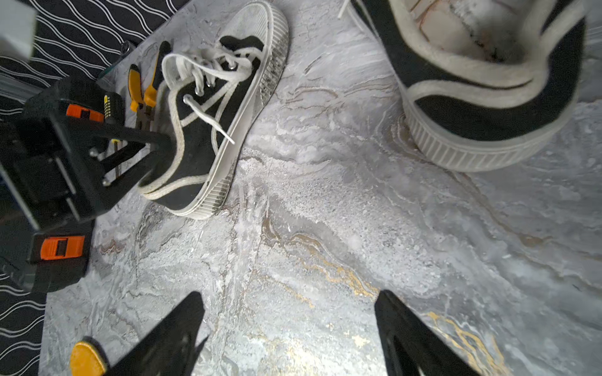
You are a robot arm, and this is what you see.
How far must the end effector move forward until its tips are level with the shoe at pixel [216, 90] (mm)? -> 182
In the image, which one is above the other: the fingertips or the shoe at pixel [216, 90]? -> the shoe at pixel [216, 90]
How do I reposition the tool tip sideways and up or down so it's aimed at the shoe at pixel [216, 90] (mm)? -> left 83 / up 70
